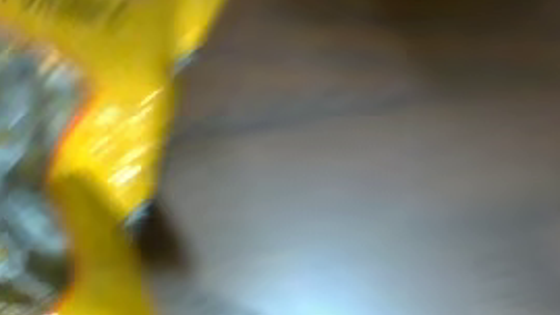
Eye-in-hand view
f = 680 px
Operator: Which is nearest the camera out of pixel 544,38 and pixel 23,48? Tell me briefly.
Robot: pixel 23,48
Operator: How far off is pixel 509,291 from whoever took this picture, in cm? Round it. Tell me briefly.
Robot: Pixel 509,291 sits about 18 centimeters away.
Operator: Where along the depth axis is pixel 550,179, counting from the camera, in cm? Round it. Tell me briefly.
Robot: That's 17 centimeters.
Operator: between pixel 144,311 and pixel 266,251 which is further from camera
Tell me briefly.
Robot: Pixel 266,251 is the more distant one.
